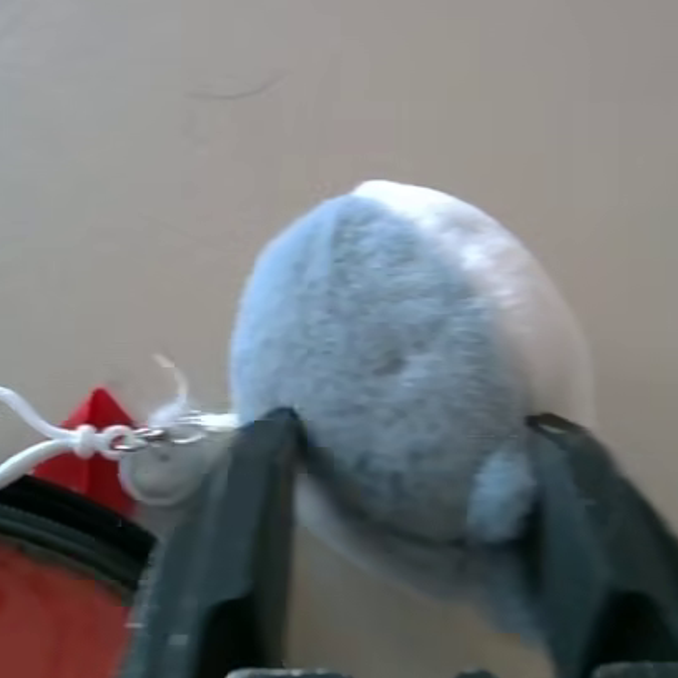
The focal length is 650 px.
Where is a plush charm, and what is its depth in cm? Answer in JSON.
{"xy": [402, 319], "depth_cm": 11.4}
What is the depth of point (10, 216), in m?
0.208
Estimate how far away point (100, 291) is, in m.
0.197
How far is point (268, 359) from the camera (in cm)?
12.9
